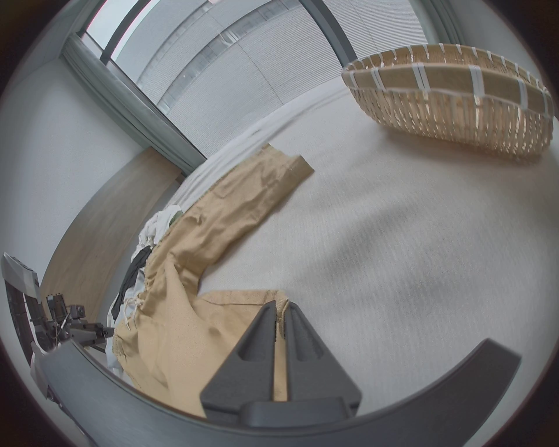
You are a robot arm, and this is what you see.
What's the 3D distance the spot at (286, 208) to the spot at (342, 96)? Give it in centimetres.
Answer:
approx. 37.0 cm
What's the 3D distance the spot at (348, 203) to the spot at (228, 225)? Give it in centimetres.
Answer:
approx. 13.8 cm
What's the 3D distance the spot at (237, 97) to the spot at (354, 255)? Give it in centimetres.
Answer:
approx. 126.8 cm
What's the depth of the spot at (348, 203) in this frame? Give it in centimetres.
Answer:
approx. 11.1 cm
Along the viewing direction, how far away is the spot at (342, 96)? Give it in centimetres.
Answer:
approx. 29.3 cm
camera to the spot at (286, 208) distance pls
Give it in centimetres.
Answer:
approx. 15.5 cm
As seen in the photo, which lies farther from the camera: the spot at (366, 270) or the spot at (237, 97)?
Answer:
the spot at (237, 97)
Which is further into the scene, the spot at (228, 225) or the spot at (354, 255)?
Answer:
the spot at (228, 225)
